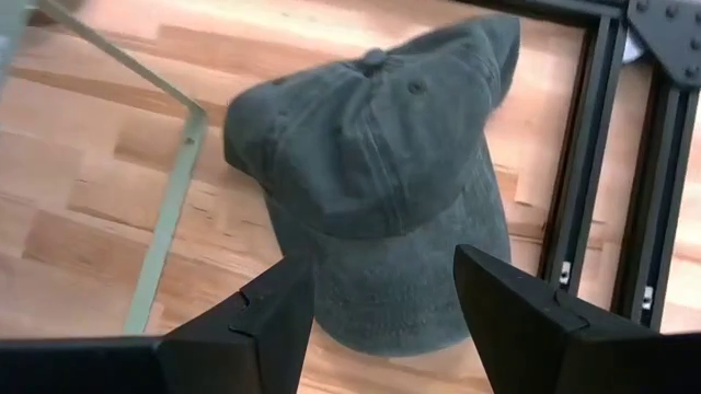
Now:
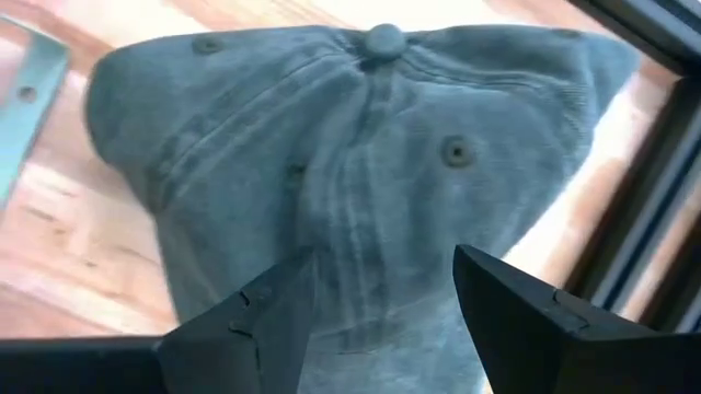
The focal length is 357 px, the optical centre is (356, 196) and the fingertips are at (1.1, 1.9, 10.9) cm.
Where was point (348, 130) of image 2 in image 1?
[361, 101]
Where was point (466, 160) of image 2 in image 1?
[422, 90]
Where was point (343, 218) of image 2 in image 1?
[365, 135]
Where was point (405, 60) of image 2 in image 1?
[387, 64]
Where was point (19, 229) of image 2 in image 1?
[188, 220]
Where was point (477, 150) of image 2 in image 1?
[426, 83]
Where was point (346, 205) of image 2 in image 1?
[366, 128]
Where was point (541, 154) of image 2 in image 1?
[462, 75]
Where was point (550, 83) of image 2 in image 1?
[461, 42]
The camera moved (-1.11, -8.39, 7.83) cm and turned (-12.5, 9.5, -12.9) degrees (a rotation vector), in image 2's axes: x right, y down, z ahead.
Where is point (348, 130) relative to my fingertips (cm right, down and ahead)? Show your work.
Same point in image 1: (361, 101)
Lens distortion: small
With the camera's turn undone = (361, 101) rotated by (12.5, -9.5, 12.9) degrees = (332, 7)
Shift in y = 7 - 130 = -123 px
Pixels from centre = 7 - 196 = -189 px
Depth = (focal length · move down - pixels from centre · move ahead) / shift = (357 · (-8.39) - (-189) · 7.83) / (-123) = (-2995.23 - (-1479.87)) / (-123) = -1515.36 / (-123) = 12.3 cm
Right of the camera = (x - centre x) · depth / focal length = (348 - 356) · 12.3 / 357 = -0.3 cm
Down from the camera = (y - centre y) · depth / focal length = (130 - 196) · 12.3 / 357 = -2.3 cm
Offset = (right, down, depth) - fingertips = (-0.3, -2.3, 12.3) - (1.1, 1.9, 10.9) = (-1.4, -4.2, 1.4) cm
Between the fingers? no
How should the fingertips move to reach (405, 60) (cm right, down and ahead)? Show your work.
Same point in image 1: (387, 64)
Lens distortion: small
With the camera's turn undone = (387, 64) rotated by (12.5, -9.5, 12.9) degrees = (369, -27)
Shift in y = -27 - 60 = -87 px
Pixels from centre = -27 - 196 = -223 px
Depth = (focal length · move down - pixels from centre · move ahead) / shift = (357 · (-8.39) - (-223) · 7.83) / (-87) = (-2995.23 - (-1746.09)) / (-87) = -1249.14 / (-87) = 14.4 cm
Right of the camera = (x - centre x) · depth / focal length = (405 - 356) · 14.4 / 357 = 2.0 cm
Down from the camera = (y - centre y) · depth / focal length = (60 - 196) · 14.4 / 357 = -5.5 cm
Offset = (right, down, depth) - fingertips = (2.0, -5.5, 14.4) - (1.1, 1.9, 10.9) = (0.9, -7.4, 3.5) cm
Between the fingers? no
